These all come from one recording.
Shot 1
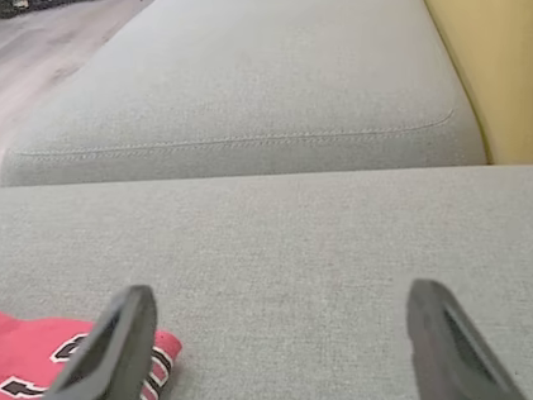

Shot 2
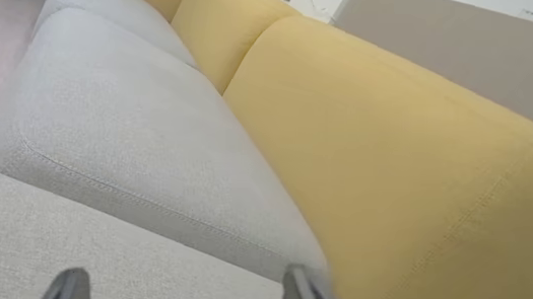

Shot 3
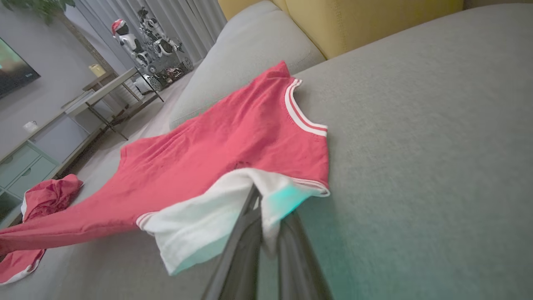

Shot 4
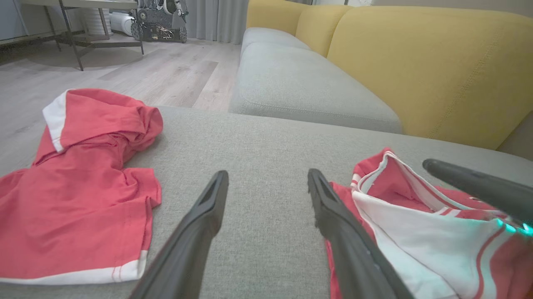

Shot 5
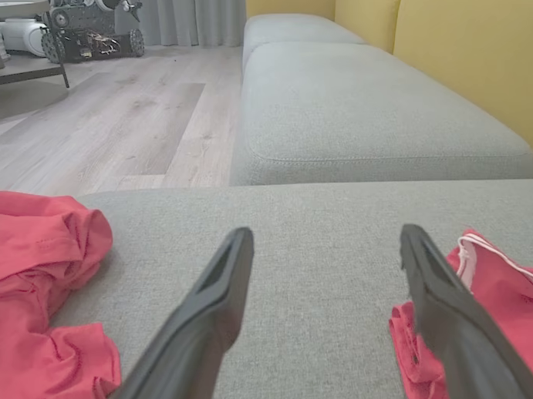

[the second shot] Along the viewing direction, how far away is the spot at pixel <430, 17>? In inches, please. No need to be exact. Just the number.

61

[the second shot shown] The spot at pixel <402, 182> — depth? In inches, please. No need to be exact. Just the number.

34

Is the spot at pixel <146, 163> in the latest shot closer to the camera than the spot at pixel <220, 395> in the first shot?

No

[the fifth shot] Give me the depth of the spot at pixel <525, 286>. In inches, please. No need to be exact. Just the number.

9

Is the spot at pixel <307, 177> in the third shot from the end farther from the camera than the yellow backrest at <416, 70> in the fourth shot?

No

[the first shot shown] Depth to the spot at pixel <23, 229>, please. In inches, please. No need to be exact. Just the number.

18

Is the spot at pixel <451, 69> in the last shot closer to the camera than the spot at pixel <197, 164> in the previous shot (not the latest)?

No

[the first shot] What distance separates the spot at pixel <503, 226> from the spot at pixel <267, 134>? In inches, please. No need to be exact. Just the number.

13

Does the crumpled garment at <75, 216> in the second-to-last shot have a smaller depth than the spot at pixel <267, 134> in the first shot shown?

Yes

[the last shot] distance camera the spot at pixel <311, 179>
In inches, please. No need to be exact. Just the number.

24

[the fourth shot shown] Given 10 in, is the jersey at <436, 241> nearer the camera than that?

Yes

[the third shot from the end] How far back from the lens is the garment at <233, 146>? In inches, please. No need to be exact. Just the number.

11

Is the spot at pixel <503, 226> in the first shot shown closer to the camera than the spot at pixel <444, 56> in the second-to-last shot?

Yes

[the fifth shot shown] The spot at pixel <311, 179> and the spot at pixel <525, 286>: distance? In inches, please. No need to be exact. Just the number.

16

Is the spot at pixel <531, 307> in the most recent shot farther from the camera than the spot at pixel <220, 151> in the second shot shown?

No

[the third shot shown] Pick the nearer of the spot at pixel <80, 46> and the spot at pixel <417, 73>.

spot at pixel <417, 73>

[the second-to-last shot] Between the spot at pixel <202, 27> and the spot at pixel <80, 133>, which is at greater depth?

spot at pixel <202, 27>

